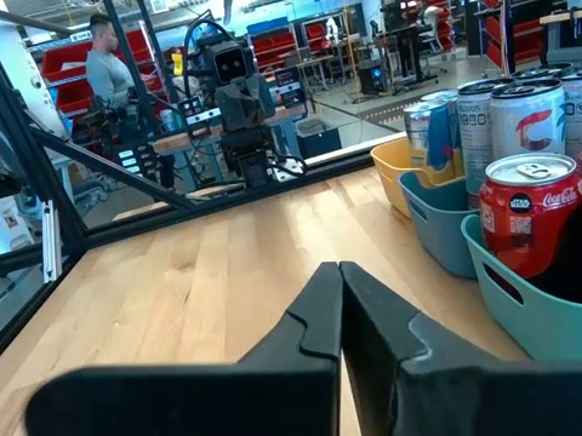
Operator: The spot at (63, 285) or the spot at (452, 345): which one is nearer the camera?
Robot: spot at (452, 345)
Operator: Check whether the distance from the camera to the spot at (141, 279) exceeds 40 cm. True or false?
Robot: true
Operator: Range to the spot at (540, 212) (centimeters)?
Robot: 25.4
Operator: How far into the scene is the spot at (10, 362), counting from the camera (centimeters)?
Robot: 49.4
